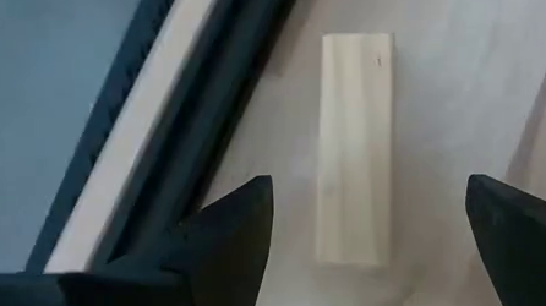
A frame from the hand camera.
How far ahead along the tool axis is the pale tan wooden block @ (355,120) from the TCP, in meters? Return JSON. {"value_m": 0.020}
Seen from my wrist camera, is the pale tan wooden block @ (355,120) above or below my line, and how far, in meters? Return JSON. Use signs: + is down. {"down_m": -0.015}
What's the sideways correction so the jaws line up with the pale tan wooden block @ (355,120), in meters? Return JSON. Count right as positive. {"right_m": -0.003}
